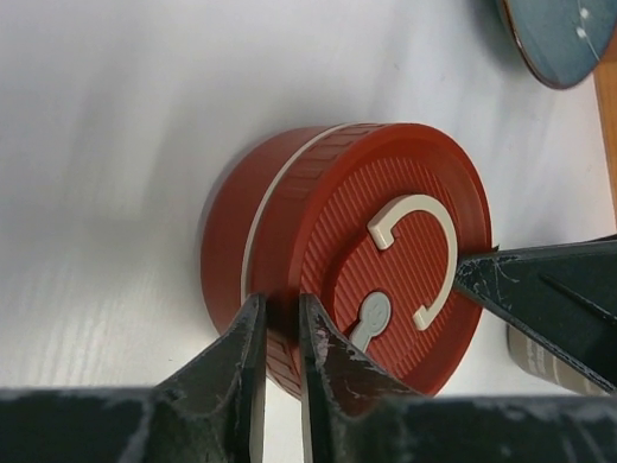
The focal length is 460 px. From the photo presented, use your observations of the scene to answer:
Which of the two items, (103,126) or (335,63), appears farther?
(335,63)

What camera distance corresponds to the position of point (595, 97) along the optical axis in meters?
0.440

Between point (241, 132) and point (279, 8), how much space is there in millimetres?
55

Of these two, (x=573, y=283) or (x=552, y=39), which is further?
(x=552, y=39)

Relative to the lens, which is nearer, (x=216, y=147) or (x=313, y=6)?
(x=216, y=147)

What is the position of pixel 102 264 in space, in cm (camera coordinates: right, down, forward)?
(-7.4, 1.2, 16.2)

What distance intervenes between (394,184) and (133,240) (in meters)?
0.098

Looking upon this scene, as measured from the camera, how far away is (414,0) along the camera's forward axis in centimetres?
25.2

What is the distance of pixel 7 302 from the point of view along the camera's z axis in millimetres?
144

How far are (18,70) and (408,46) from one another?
192 millimetres

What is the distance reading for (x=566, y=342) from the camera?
18.6cm

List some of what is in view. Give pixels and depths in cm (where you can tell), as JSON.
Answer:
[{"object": "cream hook", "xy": [451, 254], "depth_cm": 19.2}, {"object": "white band", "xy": [248, 254]}]

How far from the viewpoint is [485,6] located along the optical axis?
29.8 centimetres

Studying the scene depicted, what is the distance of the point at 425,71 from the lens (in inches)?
10.52

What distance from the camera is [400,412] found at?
33mm

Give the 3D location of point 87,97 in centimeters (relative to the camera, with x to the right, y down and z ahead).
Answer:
(-7.4, -4.4, 15.1)

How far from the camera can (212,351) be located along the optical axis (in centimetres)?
9.4

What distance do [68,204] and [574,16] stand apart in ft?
1.240
